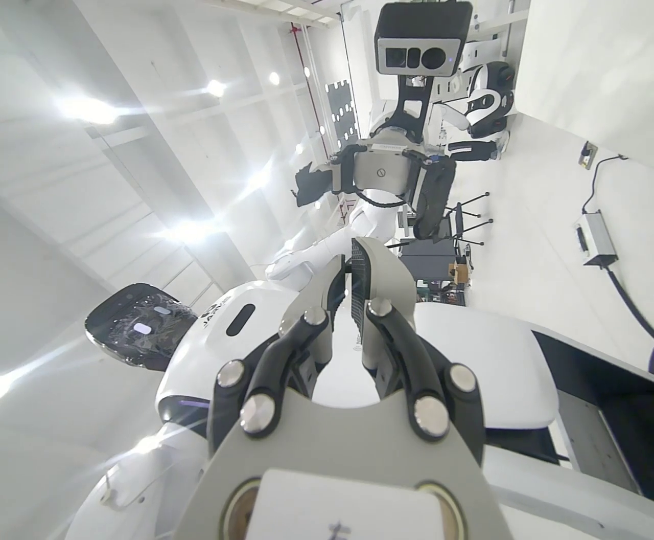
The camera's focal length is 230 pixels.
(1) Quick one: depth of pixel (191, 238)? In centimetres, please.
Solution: Depth: 462.5 centimetres.
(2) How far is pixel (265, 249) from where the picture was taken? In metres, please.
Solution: Roughly 6.188 metres.
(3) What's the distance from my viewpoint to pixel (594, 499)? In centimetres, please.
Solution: Close to 23.8 centimetres.
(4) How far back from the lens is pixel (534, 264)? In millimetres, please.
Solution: About 1861 millimetres from the camera.
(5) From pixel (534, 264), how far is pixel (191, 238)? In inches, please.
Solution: Somewhere around 215.4 inches.
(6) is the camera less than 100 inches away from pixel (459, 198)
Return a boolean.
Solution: False
